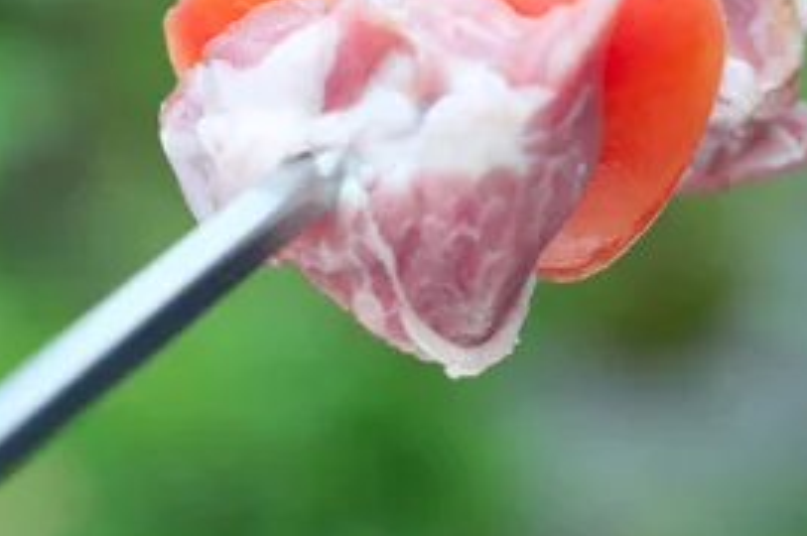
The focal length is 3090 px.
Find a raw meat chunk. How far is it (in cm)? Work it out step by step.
Position in the image: (412, 141)
Edge pixels: (192, 69), (579, 195)
Span in pixels = sqrt((579 - 192)**2 + (195 - 69)**2) = 407 px
Real span ~ 4.9 cm
Depth = focal length * real span / span in pixels = 3090 * 4.9 / 407 = 37.2 cm
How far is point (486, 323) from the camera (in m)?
0.376
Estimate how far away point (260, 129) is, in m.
0.366
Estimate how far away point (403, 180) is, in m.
0.367
